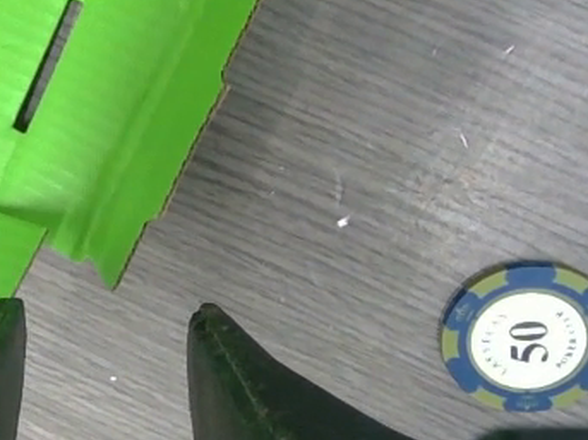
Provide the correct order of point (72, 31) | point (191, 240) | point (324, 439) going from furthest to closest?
point (191, 240)
point (72, 31)
point (324, 439)

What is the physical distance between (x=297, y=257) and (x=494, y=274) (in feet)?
0.15

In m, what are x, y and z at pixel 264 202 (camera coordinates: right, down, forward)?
(-0.008, -0.004, 0.190)

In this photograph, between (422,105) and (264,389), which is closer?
(264,389)

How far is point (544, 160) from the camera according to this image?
187mm

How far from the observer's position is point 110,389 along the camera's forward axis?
8.14 inches

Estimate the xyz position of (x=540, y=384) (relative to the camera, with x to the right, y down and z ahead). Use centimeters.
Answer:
(5.9, 4.1, 20.1)

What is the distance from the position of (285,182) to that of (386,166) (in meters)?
0.02

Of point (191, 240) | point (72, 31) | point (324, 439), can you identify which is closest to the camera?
point (324, 439)

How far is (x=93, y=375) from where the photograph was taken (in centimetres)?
20.5

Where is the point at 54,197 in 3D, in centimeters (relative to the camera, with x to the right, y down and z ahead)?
(-5.9, -0.6, 17.8)

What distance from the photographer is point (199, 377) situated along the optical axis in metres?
0.12

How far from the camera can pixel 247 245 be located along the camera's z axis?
0.19 meters

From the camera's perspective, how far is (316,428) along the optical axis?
0.09 metres

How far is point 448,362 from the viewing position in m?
0.20

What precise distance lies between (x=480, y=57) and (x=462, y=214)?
1.45 inches

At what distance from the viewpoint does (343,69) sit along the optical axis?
0.18 m

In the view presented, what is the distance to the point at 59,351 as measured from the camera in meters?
0.20

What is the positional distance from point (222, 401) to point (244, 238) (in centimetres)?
9.4

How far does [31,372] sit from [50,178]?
0.209ft

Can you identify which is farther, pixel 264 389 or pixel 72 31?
pixel 72 31

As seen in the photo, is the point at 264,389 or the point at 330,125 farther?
the point at 330,125

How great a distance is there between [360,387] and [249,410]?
0.12 meters
